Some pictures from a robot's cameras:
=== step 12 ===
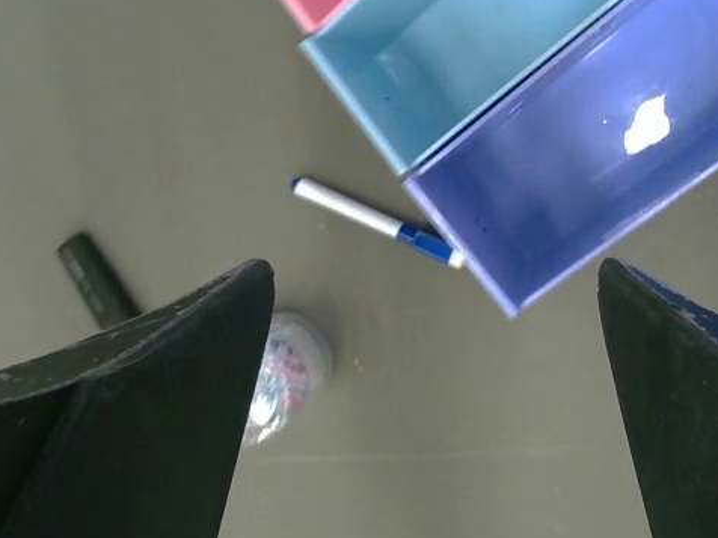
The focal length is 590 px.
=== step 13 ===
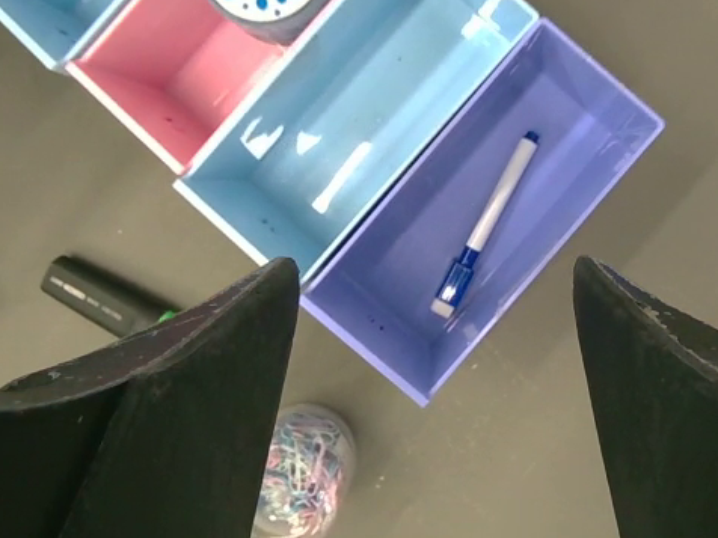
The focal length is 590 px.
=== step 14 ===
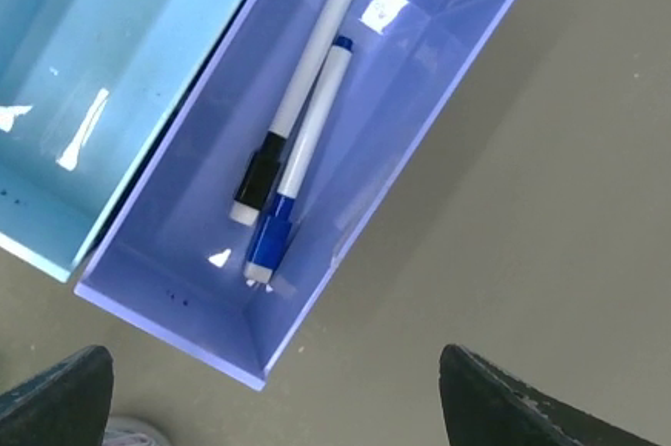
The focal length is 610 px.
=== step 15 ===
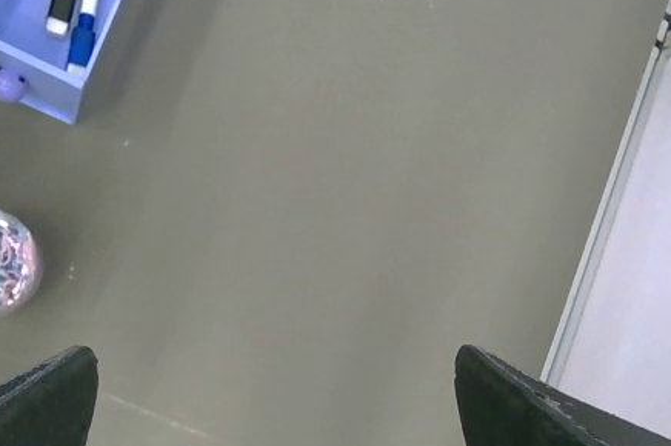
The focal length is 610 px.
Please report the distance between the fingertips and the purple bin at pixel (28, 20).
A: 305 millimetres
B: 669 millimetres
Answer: A
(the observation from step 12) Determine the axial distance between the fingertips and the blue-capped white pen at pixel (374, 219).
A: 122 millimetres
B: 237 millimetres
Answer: A
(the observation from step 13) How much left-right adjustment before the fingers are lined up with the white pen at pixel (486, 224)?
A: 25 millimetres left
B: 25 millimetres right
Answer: B
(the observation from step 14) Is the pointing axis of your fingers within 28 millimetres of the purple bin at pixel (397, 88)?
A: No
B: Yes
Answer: A
